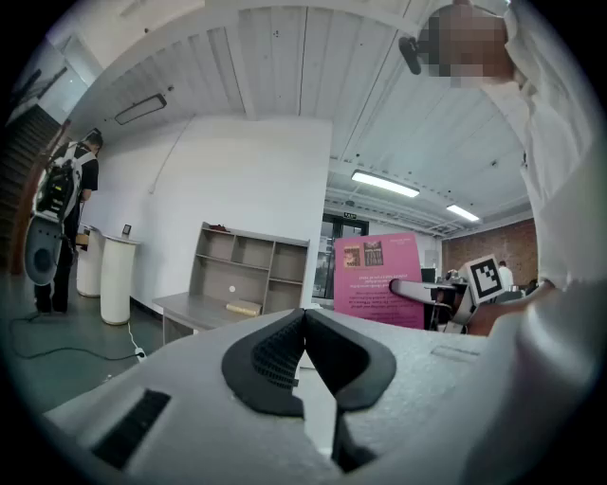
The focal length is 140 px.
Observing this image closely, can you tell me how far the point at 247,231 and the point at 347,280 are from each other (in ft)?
3.596

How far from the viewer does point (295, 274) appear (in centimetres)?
114.9

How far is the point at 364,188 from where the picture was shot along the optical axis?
2.886 meters

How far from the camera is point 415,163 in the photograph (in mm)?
1815

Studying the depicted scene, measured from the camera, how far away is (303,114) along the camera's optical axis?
4.779 feet

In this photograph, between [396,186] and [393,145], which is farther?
[396,186]

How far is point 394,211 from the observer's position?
11.847ft

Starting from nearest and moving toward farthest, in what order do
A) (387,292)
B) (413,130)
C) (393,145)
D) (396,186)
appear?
(387,292) → (413,130) → (393,145) → (396,186)

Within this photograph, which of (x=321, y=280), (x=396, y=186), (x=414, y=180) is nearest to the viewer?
(x=396, y=186)

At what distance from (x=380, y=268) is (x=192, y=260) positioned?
145.6cm

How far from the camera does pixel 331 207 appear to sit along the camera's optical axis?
371.0cm

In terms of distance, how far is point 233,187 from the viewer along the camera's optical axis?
1240mm

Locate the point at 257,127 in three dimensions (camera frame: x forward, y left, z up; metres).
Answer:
(1.382, 0.550, 1.325)

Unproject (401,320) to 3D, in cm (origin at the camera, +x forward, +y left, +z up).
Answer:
(19.8, -16.7, -13.9)

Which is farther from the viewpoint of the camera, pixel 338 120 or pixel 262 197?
pixel 338 120

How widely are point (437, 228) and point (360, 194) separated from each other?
348.5cm

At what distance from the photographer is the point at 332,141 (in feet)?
6.074

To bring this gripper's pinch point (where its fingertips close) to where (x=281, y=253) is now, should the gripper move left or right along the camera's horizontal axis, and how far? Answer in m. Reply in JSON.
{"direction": "left", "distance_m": 0.199}

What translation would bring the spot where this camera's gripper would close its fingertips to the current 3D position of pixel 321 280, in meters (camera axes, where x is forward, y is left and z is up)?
(3.784, -0.460, -1.102)

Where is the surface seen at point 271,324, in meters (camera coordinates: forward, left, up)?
(0.083, 0.021, -0.055)

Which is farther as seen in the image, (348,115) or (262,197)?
(348,115)

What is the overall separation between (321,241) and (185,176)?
337.7cm

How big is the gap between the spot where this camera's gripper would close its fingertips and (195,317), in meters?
0.941

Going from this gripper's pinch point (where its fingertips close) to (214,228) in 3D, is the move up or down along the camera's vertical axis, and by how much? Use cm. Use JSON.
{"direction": "up", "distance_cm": 14.2}

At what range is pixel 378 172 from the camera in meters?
2.303

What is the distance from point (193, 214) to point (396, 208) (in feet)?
12.986

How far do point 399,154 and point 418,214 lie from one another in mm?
2208
